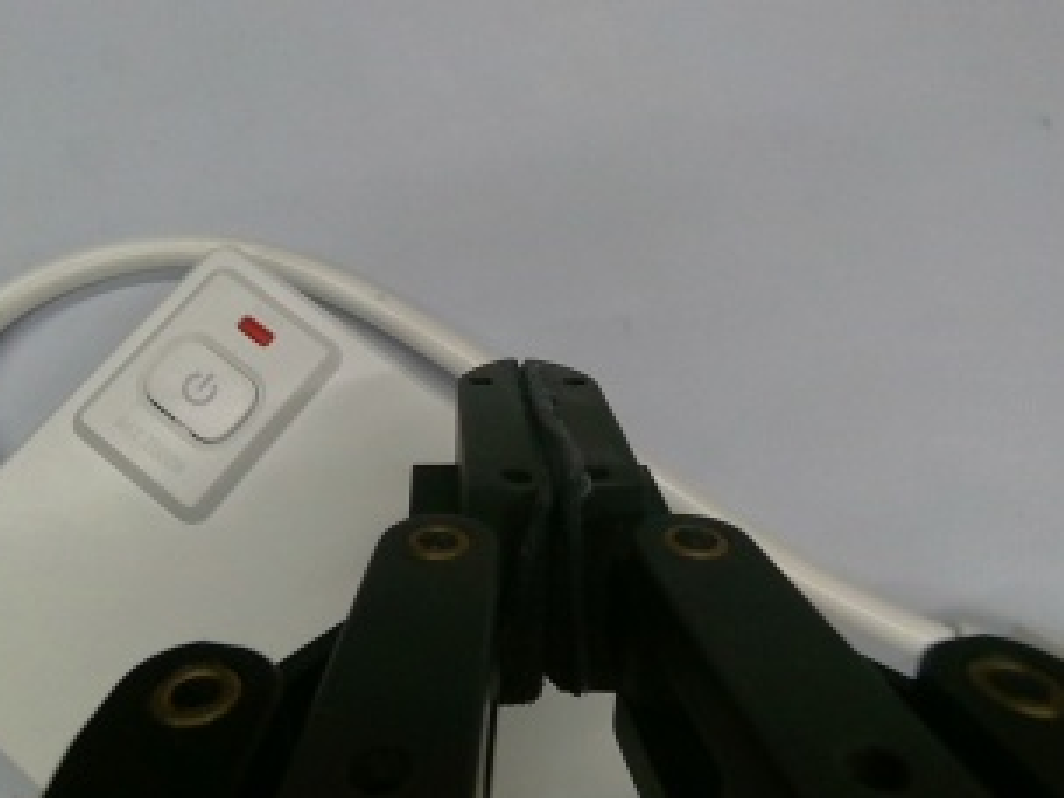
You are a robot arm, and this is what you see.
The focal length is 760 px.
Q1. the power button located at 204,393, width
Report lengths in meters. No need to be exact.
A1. 0.02

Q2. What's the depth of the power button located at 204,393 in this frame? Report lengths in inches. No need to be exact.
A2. 5

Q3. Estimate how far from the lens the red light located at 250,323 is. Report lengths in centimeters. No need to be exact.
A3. 13

